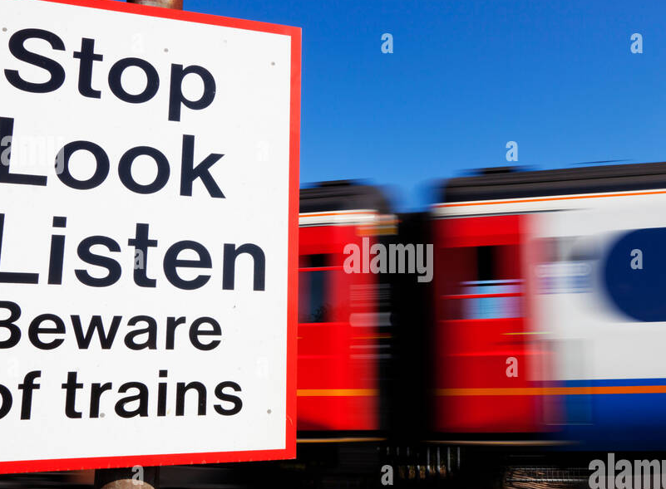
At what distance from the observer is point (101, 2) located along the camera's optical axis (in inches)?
70.3

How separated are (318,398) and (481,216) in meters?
2.51

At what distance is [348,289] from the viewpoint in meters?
6.15

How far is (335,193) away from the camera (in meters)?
6.51

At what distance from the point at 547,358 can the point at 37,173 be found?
4652 millimetres

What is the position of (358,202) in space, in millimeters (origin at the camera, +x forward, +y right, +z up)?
(6394, 296, 451)

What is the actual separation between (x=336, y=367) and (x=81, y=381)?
180 inches

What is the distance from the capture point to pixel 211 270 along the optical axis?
1.67m

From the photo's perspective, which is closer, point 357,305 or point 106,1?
point 106,1

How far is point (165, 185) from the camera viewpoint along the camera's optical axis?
5.62ft

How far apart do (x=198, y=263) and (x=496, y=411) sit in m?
4.40

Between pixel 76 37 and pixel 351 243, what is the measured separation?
15.1ft

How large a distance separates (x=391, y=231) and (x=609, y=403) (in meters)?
2.82

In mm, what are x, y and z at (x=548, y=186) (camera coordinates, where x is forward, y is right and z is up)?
(5649, 2149, 576)

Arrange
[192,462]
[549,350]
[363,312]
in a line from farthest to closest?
[363,312] > [549,350] > [192,462]

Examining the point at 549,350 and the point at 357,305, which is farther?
the point at 357,305

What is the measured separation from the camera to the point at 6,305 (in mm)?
1571

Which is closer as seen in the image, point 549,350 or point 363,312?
point 549,350

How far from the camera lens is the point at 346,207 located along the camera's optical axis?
6.36 m

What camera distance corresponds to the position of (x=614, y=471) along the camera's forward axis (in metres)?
4.89

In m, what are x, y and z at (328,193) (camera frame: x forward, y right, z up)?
(6.55, -0.04, 0.56)

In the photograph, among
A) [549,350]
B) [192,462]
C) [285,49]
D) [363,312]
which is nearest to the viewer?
[192,462]

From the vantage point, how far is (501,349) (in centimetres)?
536
